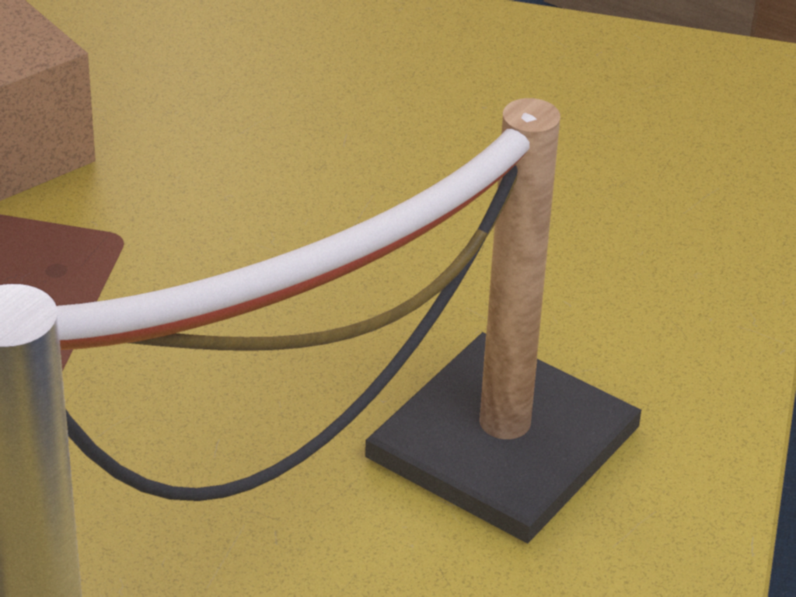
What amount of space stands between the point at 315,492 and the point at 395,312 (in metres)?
0.157

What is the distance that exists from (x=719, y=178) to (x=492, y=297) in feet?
0.894

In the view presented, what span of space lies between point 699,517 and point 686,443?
0.048m

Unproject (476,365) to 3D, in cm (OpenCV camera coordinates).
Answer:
(3.7, 3.2, 107.2)

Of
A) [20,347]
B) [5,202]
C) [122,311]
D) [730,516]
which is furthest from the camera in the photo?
[5,202]

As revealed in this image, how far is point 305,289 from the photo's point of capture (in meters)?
0.817

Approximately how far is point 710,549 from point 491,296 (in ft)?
0.497

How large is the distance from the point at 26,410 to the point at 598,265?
0.520 m

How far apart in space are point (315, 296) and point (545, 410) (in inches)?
5.78

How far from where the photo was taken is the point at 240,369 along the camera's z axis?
3.565 ft

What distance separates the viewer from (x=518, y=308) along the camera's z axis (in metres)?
0.982

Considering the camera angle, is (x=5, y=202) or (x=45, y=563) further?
(x=5, y=202)

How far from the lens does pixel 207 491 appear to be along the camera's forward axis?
0.826 metres

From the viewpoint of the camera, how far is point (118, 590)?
0.975 meters

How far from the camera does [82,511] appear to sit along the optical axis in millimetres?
1011

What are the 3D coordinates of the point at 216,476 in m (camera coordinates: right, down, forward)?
(-0.083, 0.082, 1.030)

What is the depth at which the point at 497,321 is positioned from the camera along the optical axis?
3.254 ft

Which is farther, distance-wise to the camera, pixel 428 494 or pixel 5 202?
pixel 5 202

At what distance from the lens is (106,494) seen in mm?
1019

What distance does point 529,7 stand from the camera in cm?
134.0

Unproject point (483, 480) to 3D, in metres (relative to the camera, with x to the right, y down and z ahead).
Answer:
(0.038, 0.082, 1.013)

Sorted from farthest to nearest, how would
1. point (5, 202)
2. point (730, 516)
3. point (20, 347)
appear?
point (5, 202) > point (730, 516) > point (20, 347)

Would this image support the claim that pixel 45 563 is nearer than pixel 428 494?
Yes
